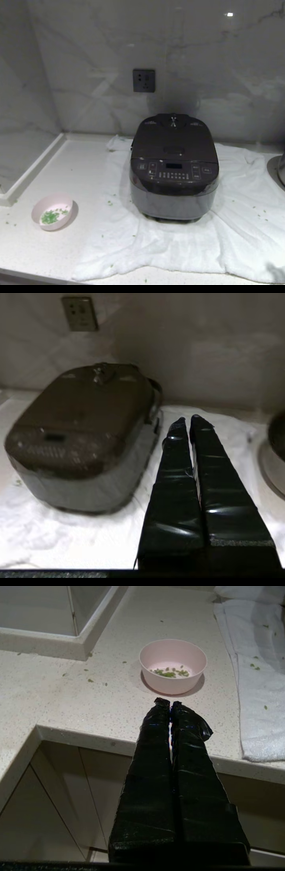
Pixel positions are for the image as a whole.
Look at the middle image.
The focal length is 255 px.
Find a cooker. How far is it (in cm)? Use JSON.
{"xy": [83, 435], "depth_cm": 46.3}
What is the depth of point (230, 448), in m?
0.66
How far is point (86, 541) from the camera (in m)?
0.51
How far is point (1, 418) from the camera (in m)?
0.88
